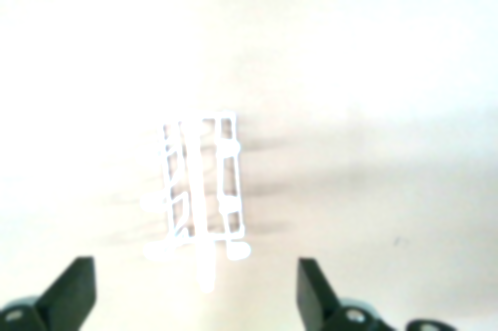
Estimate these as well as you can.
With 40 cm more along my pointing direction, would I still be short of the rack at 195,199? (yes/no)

no

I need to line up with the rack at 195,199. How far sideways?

2.1 cm to the left

